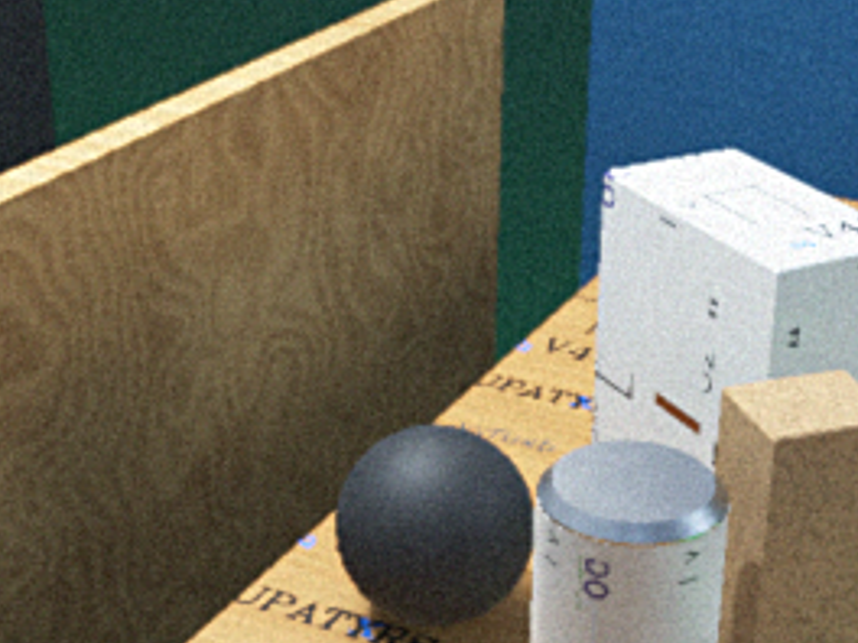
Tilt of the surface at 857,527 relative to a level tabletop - 90 degrees
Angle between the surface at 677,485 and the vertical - 90 degrees
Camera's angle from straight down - 65 degrees
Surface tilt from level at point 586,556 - 90 degrees
